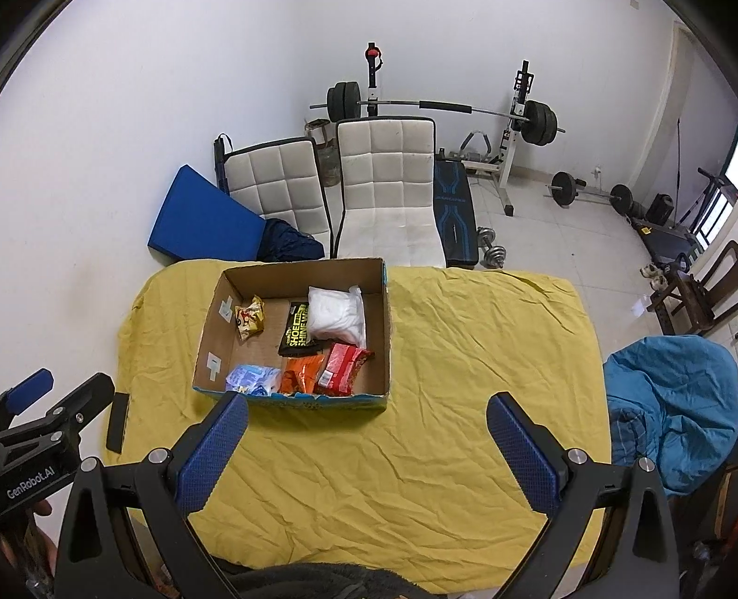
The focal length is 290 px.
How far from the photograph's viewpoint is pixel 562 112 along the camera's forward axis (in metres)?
1.48

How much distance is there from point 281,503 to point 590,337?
0.72m

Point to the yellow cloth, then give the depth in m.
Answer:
(462,368), 0.516 m

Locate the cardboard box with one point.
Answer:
(385, 349)

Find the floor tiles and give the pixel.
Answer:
(555, 238)

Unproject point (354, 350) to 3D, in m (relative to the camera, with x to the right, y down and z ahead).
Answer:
(-0.026, 0.090, 0.505)

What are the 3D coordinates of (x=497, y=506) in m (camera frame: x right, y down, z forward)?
(0.222, 0.353, 0.363)

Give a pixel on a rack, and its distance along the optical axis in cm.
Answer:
(506, 154), 177.4 cm

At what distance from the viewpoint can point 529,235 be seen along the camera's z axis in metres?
1.72

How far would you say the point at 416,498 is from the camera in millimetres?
389

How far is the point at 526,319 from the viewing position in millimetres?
559

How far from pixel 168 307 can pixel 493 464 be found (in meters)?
0.80

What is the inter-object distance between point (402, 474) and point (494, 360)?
0.28 meters

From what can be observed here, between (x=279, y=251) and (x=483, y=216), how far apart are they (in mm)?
1427

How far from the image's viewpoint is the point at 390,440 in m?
0.45

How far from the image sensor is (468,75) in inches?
56.50

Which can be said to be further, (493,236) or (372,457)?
(493,236)

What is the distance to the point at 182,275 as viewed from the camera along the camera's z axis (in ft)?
2.21

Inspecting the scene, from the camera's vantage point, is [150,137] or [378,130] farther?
[378,130]

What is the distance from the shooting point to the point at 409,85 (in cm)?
155.3
